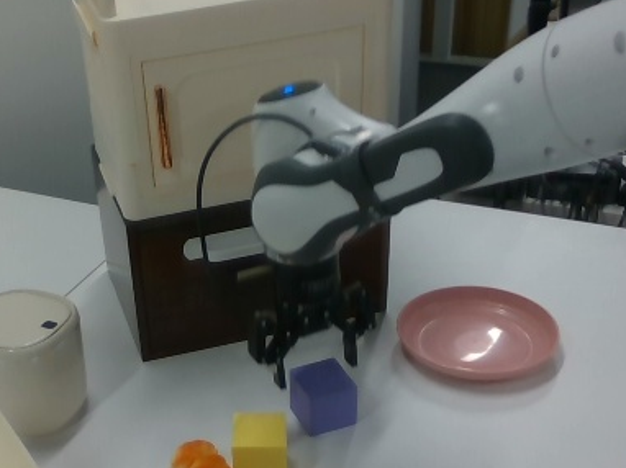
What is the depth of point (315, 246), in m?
0.909
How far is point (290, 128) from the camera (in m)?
0.988
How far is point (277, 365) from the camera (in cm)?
114.2
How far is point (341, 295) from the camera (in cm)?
112.5
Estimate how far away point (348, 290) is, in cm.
113.4
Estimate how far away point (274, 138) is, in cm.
99.9
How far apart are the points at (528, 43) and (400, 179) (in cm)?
14.0
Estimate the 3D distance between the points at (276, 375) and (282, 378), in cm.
0.8
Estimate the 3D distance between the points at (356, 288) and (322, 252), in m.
0.232
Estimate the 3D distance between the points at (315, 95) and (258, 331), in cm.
27.2
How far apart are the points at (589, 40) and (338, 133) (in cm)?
29.4
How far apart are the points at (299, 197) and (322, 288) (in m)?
0.213
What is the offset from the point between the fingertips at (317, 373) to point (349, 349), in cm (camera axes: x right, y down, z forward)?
3.7, -2.9, -0.6
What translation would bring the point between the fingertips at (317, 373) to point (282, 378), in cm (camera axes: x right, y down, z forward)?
-4.3, 0.3, -2.6
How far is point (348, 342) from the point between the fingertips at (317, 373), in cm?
5.2
